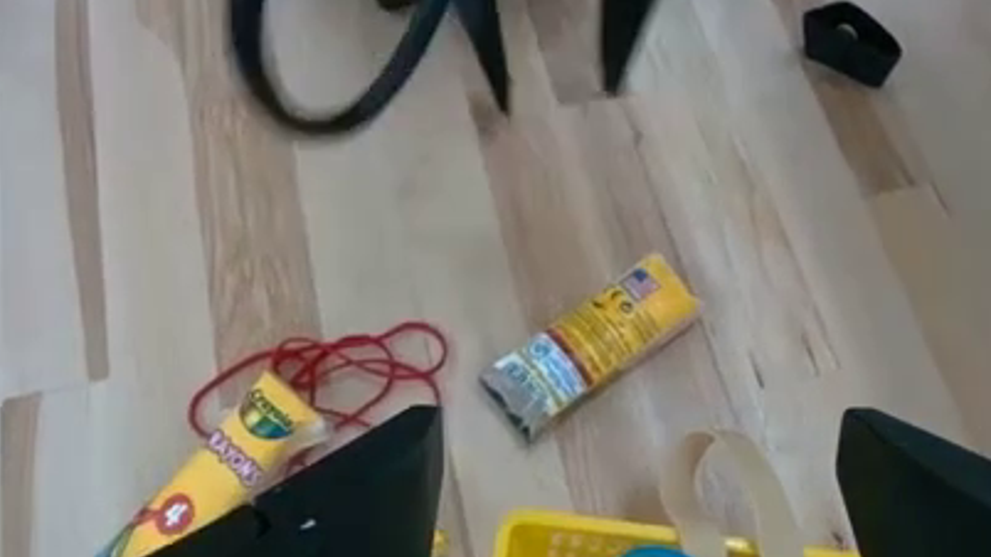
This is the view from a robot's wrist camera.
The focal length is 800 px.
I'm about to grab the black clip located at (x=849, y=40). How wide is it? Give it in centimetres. About 3.5 centimetres.
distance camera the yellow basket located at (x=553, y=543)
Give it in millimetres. About 282 millimetres.
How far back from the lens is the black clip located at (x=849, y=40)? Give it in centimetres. About 40.7 centimetres.
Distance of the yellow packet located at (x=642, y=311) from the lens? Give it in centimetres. About 33.9 centimetres.
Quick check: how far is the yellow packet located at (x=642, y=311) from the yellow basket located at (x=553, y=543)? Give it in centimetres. About 10.6 centimetres.
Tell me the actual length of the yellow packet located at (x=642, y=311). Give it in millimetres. About 93 millimetres.
